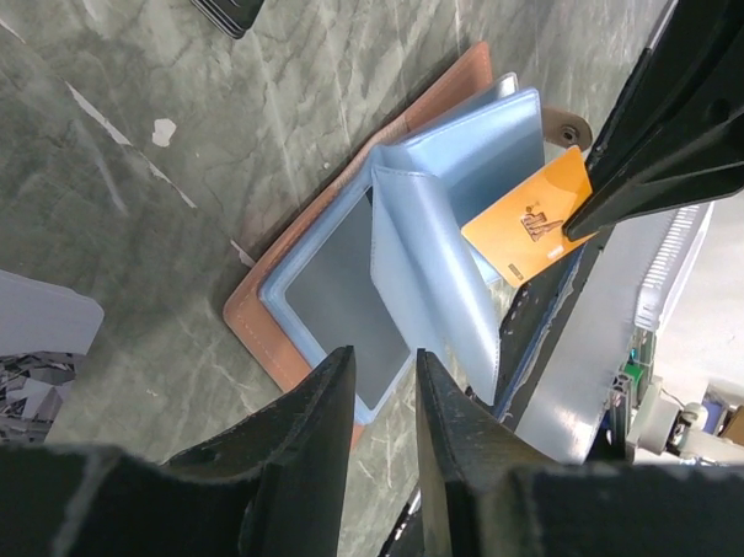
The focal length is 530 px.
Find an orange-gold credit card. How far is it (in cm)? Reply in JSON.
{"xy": [514, 234], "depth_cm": 23.0}
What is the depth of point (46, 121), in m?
0.112
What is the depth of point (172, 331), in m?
0.153
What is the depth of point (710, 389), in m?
2.295
